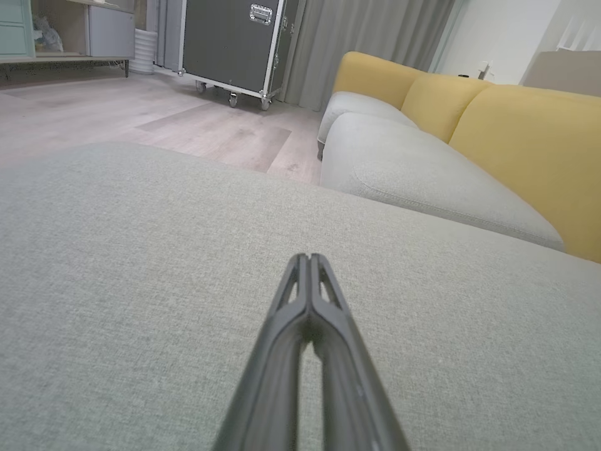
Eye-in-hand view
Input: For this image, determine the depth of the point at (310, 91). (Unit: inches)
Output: 136.8
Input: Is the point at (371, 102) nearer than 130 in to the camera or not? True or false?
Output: true
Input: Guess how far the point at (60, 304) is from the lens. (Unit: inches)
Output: 7.2
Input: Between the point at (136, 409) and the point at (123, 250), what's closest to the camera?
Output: point at (136, 409)
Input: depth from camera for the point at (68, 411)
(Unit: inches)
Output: 5.4
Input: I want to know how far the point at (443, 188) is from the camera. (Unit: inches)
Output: 27.7
